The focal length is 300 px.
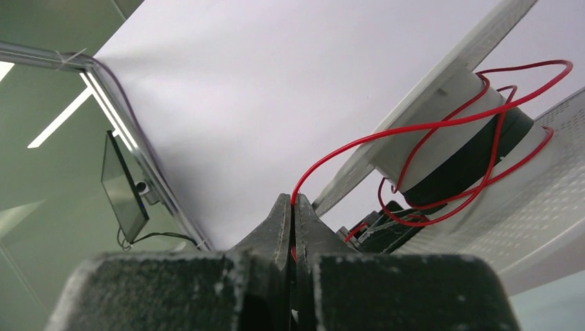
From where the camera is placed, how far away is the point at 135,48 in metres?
0.722

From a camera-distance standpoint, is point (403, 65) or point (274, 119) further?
point (274, 119)

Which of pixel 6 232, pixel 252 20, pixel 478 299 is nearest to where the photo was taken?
pixel 478 299

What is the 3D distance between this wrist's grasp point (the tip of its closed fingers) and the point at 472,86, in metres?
0.111

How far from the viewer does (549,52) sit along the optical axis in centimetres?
50.4

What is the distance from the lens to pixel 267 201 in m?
0.692

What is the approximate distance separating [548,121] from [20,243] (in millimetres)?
1772

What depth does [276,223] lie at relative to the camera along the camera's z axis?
0.335ft

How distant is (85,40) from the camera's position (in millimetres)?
991

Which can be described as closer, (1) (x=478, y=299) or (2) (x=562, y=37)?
(1) (x=478, y=299)

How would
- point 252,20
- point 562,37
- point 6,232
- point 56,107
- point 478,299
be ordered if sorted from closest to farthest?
point 478,299
point 562,37
point 252,20
point 56,107
point 6,232

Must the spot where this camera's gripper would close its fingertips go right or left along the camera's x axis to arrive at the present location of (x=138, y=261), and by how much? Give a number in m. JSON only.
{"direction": "left", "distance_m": 0.018}

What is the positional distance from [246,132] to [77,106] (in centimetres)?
82.2

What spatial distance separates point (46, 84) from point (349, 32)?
117.2 centimetres

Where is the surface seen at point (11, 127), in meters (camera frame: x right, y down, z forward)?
(-1.141, -0.159, 1.183)

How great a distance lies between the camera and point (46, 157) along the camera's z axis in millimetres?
1169

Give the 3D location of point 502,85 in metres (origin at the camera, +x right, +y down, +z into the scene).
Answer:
(0.375, -0.146, 0.531)

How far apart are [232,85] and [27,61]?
46.2 cm

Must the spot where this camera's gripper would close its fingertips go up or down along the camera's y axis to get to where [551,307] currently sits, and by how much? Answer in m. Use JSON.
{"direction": "down", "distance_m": 0.205}

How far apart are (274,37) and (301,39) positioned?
0.061 meters

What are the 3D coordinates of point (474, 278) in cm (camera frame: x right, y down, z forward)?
(2.0, 1.2, 3.3)

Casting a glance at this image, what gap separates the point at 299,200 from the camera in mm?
132

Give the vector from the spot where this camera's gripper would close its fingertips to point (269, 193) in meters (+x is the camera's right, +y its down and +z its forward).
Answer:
(-0.059, 0.045, 0.539)

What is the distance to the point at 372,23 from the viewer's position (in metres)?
0.569

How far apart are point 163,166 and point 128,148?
101 millimetres

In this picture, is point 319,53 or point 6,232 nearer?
point 319,53

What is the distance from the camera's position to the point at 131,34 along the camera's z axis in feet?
2.358
